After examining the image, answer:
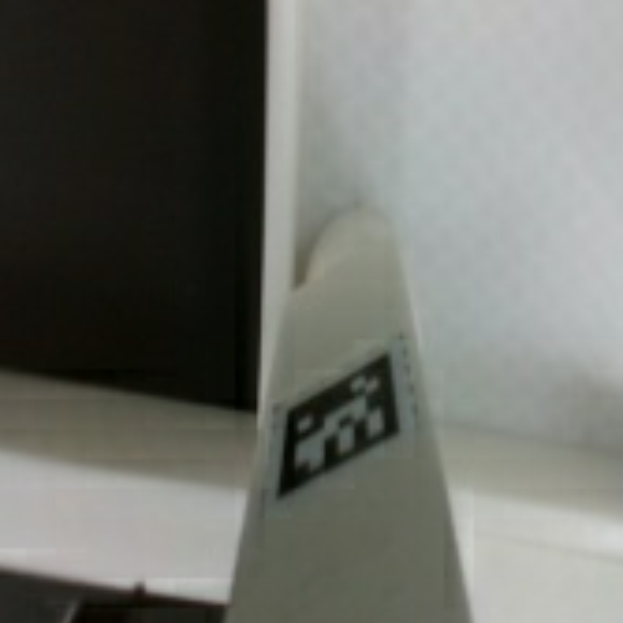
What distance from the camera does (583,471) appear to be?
16.8cm

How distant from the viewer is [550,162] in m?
0.165

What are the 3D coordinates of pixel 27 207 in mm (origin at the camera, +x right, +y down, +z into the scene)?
(-82, -17, 180)

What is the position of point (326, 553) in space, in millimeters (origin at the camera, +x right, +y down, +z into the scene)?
(2, 18, 76)

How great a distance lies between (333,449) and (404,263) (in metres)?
0.084

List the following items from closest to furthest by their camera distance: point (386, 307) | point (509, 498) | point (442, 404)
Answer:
point (386, 307)
point (509, 498)
point (442, 404)

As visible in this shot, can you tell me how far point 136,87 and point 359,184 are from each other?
2.55 inches

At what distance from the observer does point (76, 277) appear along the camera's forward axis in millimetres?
183

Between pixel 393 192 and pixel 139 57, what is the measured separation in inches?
2.92

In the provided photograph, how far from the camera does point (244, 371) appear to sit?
0.604 ft

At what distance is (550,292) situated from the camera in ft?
0.561

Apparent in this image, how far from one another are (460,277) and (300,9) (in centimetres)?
6.3

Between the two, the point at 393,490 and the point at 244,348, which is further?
the point at 244,348

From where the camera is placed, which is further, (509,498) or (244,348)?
(244,348)

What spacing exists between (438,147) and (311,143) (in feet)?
0.119

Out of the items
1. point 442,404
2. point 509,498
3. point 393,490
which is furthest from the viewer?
point 442,404

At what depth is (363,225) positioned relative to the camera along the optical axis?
166mm

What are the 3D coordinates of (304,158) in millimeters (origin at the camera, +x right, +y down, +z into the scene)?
(-2, -25, 169)

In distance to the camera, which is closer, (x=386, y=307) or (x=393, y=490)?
(x=393, y=490)

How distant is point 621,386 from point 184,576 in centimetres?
13.3

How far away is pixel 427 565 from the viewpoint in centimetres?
6.8

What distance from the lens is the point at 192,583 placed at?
16.8 centimetres

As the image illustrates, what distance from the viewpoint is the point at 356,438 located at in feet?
0.303
